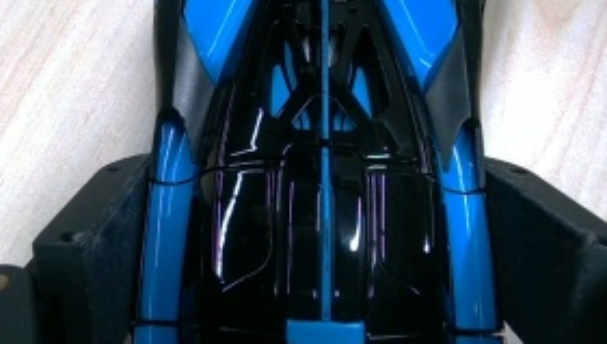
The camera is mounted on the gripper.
Range to the spot at pixel column 569, row 33? Answer: approx. 12.5 centimeters
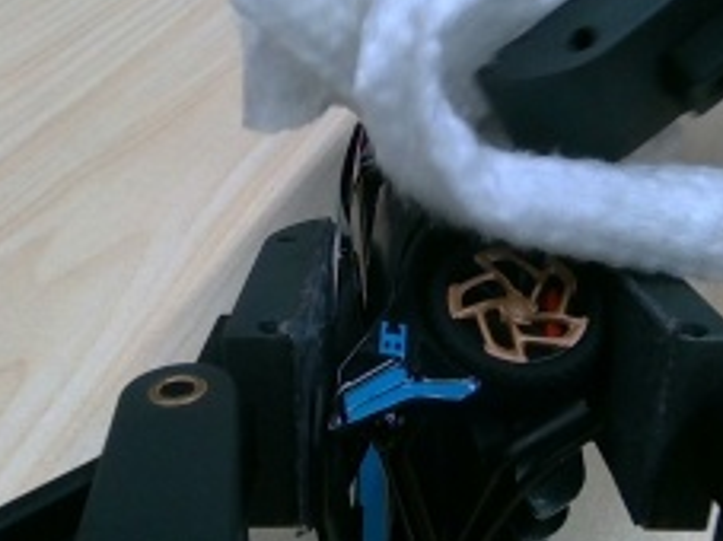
Range to the spot at pixel column 52, row 157? Answer: approx. 19.2 centimeters
